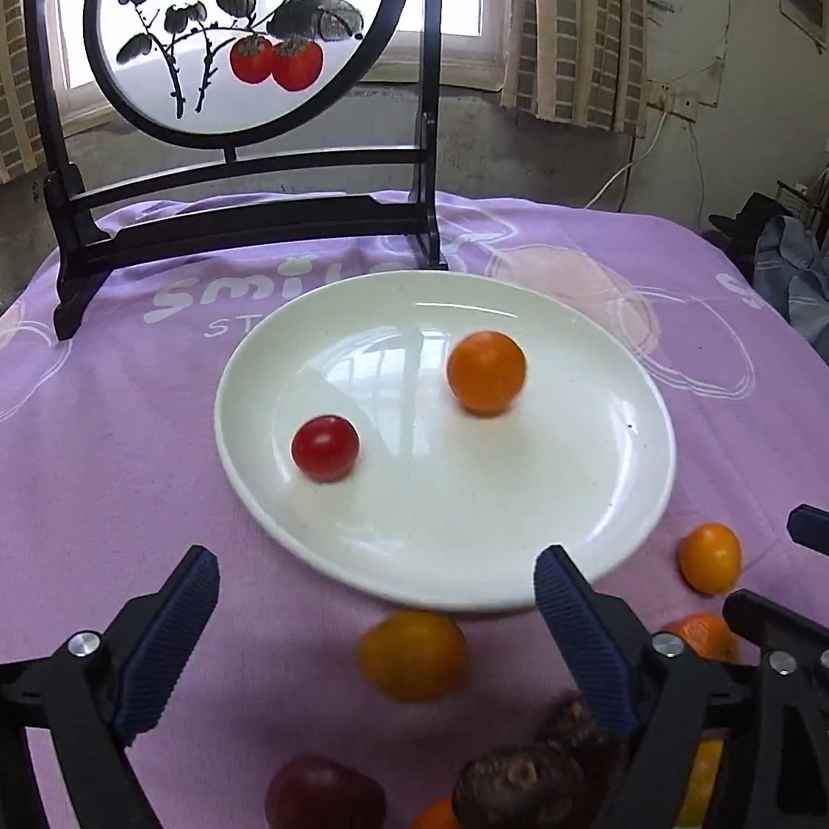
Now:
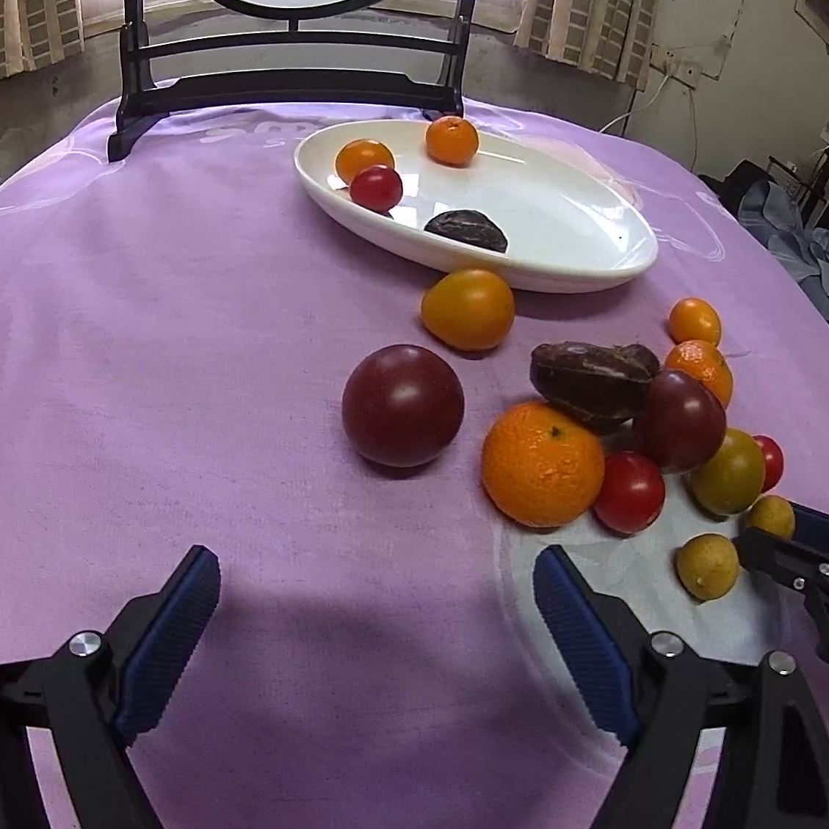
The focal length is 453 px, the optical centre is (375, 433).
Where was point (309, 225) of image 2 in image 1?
hidden
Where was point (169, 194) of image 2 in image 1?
[103, 428]
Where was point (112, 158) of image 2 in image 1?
[61, 336]
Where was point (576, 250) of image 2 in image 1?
[574, 468]
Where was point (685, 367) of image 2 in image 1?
hidden
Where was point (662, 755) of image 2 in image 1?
on the gripper
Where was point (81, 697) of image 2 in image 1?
on the gripper
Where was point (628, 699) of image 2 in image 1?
on the gripper
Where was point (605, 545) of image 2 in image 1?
out of view
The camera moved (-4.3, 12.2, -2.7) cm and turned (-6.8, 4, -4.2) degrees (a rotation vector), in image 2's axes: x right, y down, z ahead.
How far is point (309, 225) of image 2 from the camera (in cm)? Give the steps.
In image 1: hidden, so can't triangulate
Depth by eye ≈ 25.2 cm
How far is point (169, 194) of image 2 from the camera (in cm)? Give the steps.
In image 1: (103, 428)
Lens distortion: too large to triangulate
Depth by eye ≈ 26.2 cm
